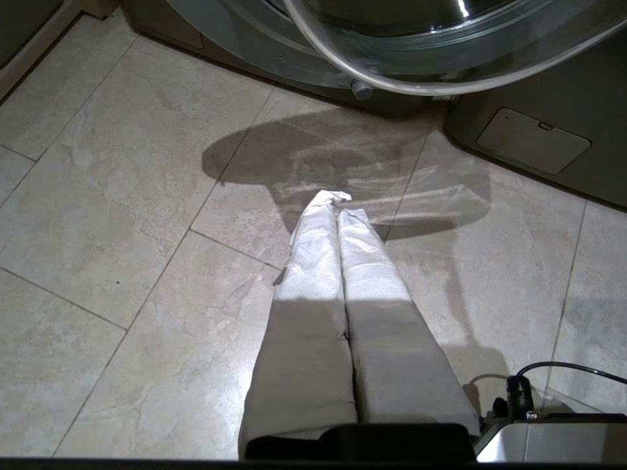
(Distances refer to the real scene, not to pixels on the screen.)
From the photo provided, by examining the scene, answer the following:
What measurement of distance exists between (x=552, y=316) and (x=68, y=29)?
1185 mm

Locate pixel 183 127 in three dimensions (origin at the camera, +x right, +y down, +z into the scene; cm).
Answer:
(-27.5, -22.6, 89.0)

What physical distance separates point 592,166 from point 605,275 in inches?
8.05

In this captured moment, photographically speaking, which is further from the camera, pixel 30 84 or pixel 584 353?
pixel 30 84

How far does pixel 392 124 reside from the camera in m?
0.916

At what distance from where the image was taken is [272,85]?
94.3cm

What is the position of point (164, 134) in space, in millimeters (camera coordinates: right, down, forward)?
(-311, -211, 882)

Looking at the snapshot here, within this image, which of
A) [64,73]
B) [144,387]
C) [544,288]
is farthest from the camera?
[64,73]

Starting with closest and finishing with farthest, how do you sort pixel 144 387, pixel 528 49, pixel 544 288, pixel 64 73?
pixel 528 49
pixel 144 387
pixel 544 288
pixel 64 73

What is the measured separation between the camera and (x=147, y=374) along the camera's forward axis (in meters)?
0.706

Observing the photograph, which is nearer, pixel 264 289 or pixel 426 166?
pixel 264 289

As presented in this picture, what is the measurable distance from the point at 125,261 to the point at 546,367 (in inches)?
30.26

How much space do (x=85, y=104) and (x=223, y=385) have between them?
25.93 inches

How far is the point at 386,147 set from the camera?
0.895 m

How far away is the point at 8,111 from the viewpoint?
87.6 centimetres

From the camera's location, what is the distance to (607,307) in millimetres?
790

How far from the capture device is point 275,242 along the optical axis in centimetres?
80.5

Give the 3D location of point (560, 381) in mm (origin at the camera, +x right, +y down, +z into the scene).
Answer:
(417, 248, 735)

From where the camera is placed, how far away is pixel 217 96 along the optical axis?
0.923 meters

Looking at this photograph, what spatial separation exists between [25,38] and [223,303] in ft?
2.303

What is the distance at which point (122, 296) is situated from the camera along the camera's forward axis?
29.62 inches

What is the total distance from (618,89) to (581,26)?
352 millimetres

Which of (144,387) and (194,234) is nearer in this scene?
(144,387)
